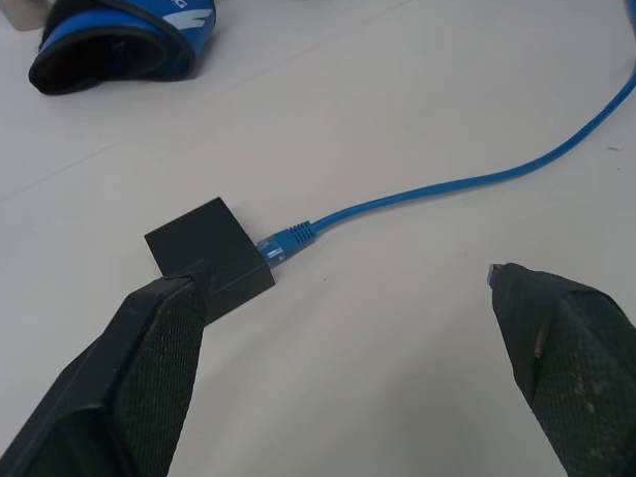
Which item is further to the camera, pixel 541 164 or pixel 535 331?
pixel 541 164

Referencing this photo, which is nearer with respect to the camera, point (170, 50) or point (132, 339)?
point (132, 339)

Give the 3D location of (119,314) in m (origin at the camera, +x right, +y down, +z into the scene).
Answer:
(-0.035, 0.013, 0.071)

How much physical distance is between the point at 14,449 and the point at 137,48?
36.7 centimetres

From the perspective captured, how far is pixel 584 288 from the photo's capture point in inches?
2.92

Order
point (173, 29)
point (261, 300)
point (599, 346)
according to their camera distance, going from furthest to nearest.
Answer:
1. point (173, 29)
2. point (261, 300)
3. point (599, 346)

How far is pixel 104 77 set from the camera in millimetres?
367

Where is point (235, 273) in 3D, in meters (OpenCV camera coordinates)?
(-0.039, 0.017, 0.192)

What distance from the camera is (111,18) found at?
1.039 feet

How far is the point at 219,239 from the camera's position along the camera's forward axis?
206 millimetres

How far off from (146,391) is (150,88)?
365 millimetres

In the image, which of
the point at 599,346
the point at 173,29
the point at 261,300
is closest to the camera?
the point at 599,346

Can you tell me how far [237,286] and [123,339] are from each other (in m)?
0.129

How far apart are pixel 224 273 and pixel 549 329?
0.483 feet

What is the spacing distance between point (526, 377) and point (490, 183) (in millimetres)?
169

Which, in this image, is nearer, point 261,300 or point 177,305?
point 177,305

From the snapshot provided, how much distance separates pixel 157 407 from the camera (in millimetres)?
68

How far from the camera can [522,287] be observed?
0.084 meters

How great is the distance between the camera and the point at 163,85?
36.6 cm

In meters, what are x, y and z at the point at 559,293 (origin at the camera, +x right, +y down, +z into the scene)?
(0.044, 0.010, 0.073)

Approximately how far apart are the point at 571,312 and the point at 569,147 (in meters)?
0.211

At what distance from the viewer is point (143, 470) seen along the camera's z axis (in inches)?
2.47

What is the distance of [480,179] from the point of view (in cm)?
22.9
